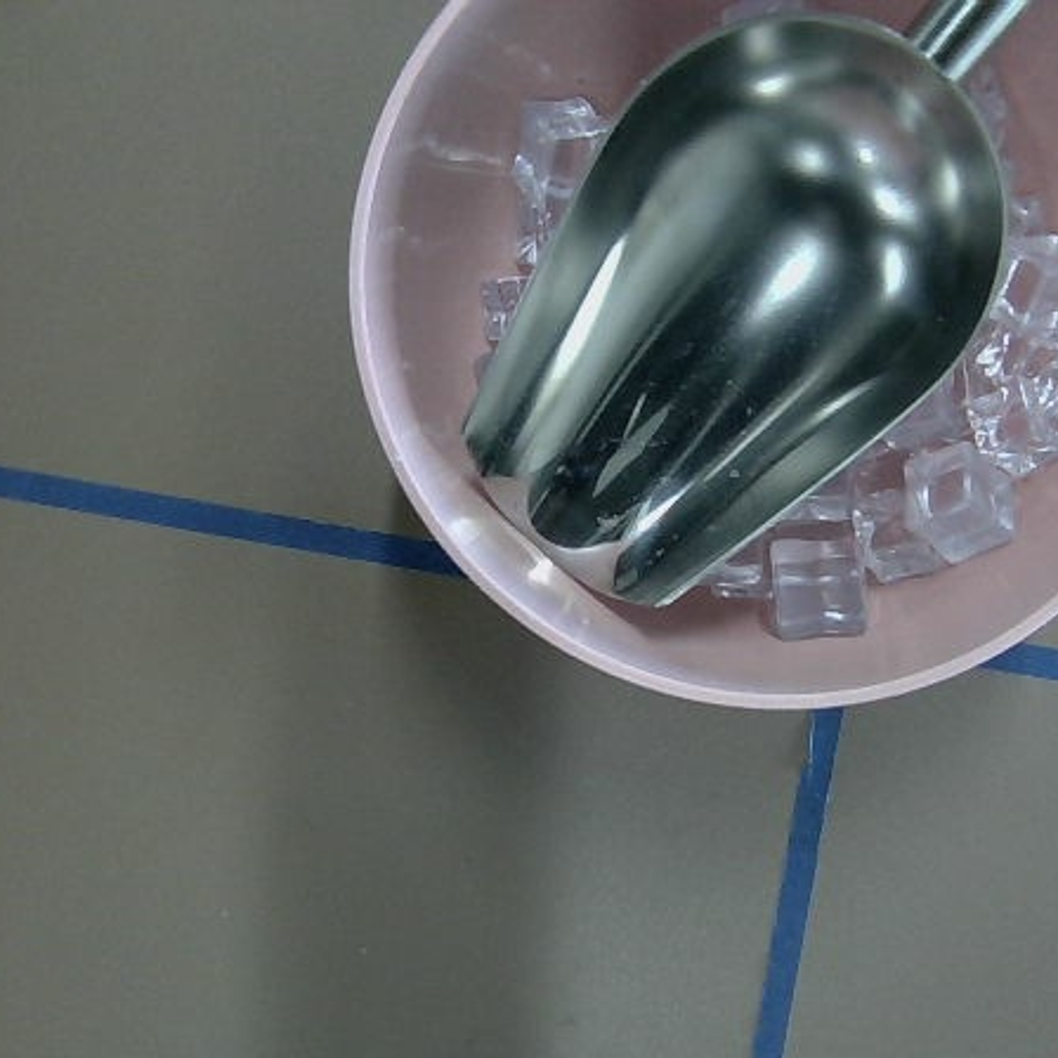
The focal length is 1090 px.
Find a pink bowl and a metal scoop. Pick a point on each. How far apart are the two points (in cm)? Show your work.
Pink bowl: at (447, 190), depth ≈ 28.5 cm
Metal scoop: at (752, 284), depth ≈ 26.3 cm
Offset across the image ≈ 8.3 cm
Depth offset = 28.5 - 26.3 = 2.2 cm
Distance = √(offset across the image² + depth offset²) = √(8.3² + 2.2²) = 8.6 cm
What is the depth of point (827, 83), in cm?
24.9
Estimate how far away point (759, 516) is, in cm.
27.2
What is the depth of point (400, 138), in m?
0.26
